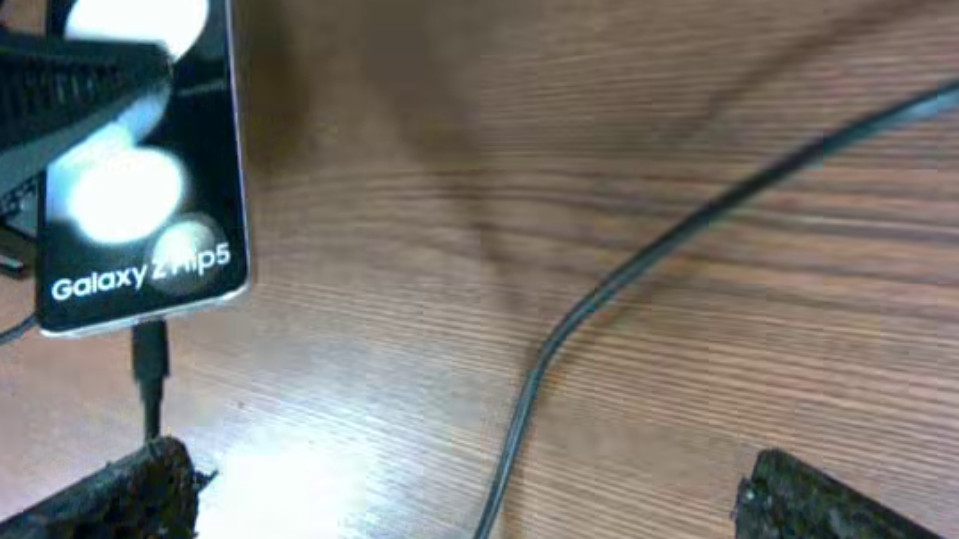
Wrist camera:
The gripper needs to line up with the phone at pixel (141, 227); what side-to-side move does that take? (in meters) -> left 0.111 m
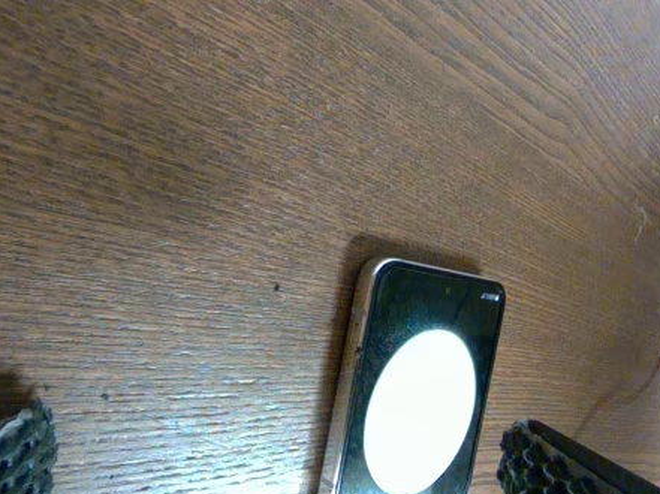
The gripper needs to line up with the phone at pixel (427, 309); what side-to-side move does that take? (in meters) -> right 0.045 m
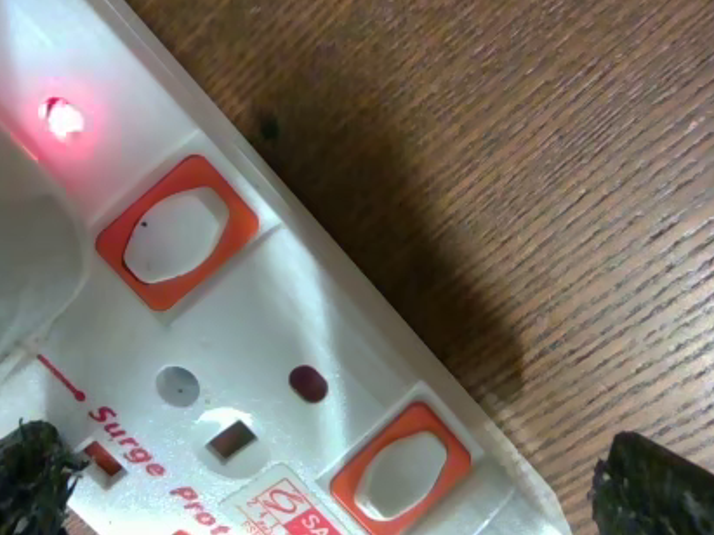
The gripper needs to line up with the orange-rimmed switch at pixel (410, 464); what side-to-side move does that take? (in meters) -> right 0.012 m
